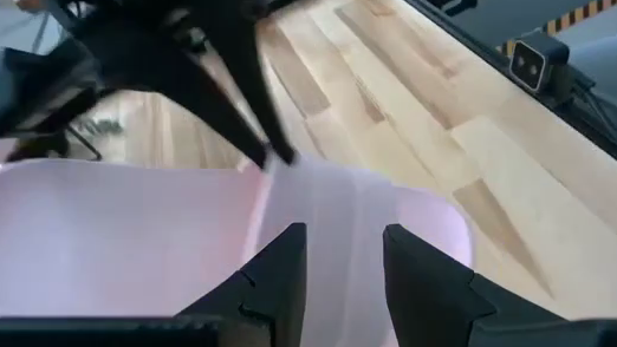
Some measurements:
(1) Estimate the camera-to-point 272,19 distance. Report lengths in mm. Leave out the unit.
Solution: 691
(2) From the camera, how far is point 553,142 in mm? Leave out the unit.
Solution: 360
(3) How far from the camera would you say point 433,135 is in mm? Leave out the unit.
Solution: 412
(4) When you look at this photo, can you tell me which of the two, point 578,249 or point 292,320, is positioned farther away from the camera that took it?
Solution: point 578,249
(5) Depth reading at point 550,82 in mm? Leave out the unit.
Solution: 373
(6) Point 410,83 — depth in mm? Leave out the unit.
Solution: 472
